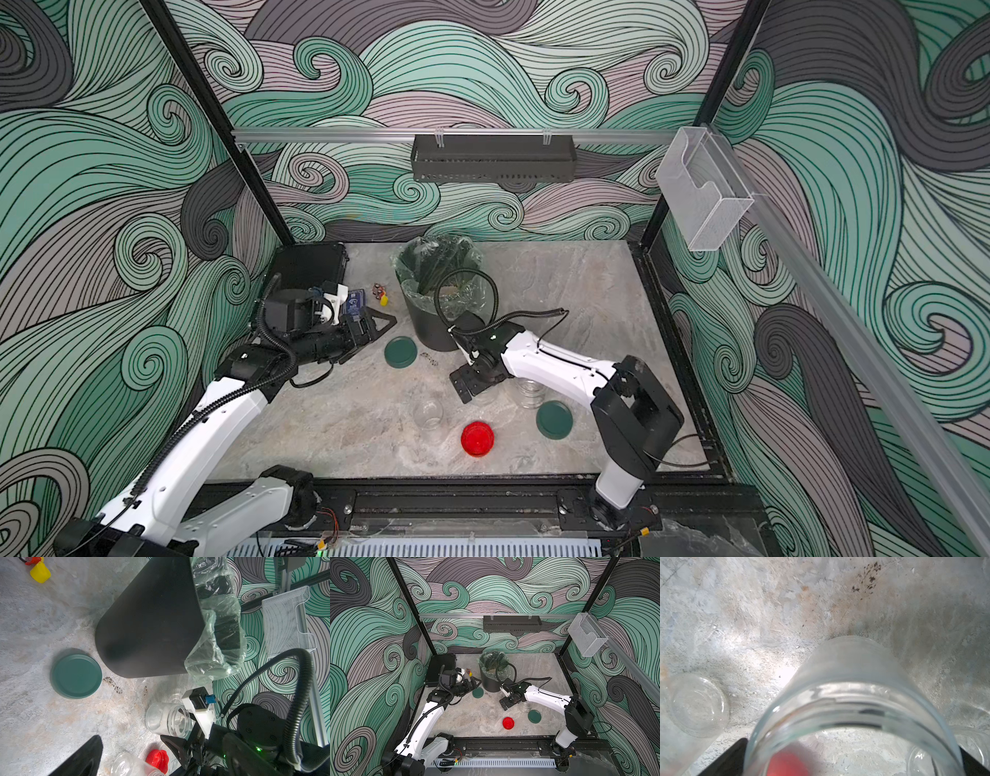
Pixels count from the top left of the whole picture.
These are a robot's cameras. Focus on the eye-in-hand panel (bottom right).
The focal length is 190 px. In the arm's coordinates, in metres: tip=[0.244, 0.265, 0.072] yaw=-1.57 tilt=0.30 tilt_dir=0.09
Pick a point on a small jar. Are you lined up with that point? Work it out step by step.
Small jar: at (695, 704)
Going straight down, the gripper lands at: (843, 689)
Error right in the picture ~ -0.135 m
Error up in the picture ~ -0.017 m
Picture right, in the arm's axes = (cos(yaw), sin(yaw)) = (cos(-1.57), sin(-1.57)) = (0.001, -1.000)
Picture up, in the arm's axes = (-sin(yaw), cos(yaw)) = (1.000, 0.001)
Move = error right * picture right + error up * picture up = -0.135 * (0.001, -1.000) + (-0.017) * (1.000, 0.001) = (-0.017, 0.135) m
Target = tip + move = (0.244, 0.265) + (-0.017, 0.135) = (0.227, 0.400) m
Distance to move = sqrt((-0.017)**2 + 0.135**2) = 0.136 m
Lined up (within 0.02 m)? 0.136 >= 0.02, so no
